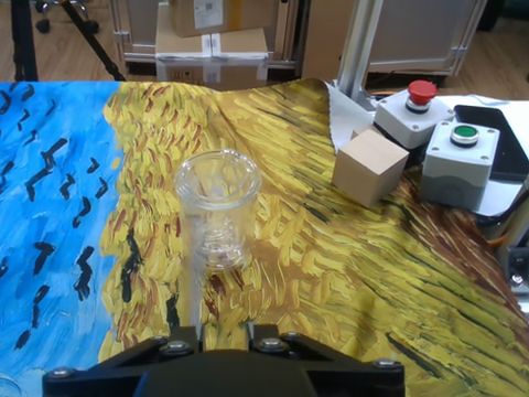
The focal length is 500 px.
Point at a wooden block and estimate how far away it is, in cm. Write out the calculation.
Position in the image: (369, 163)
Edges: (349, 195), (386, 139)
Apparent size = sqrt((386 - 349)^2 + (195 - 139)^2) = 67 px
Physical size: about 8.0 cm
Distance = focal length * physical size / apparent size = 500 * 8.0 / 67 = 59.7 cm
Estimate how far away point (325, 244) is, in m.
0.563
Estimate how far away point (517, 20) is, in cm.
269.7
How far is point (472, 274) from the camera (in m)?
0.541
